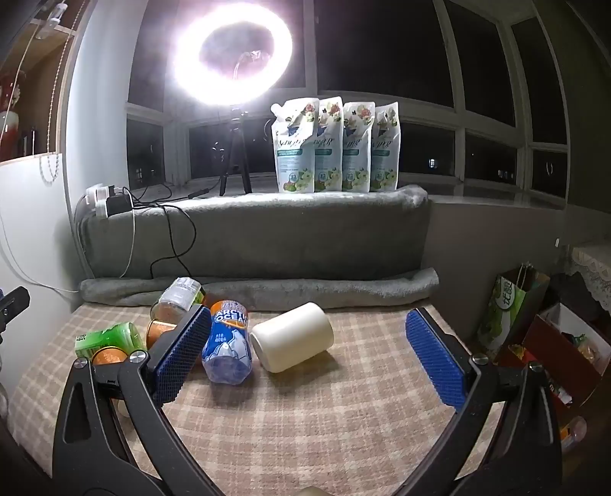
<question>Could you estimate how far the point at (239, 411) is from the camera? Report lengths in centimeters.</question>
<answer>About 22.4 centimeters.</answer>
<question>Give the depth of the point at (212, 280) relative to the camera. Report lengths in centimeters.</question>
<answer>Somewhere near 44.4 centimeters.</answer>
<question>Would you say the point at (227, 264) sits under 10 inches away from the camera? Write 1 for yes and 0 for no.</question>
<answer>0</answer>
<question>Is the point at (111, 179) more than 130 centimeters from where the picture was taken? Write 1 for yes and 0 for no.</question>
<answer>0</answer>
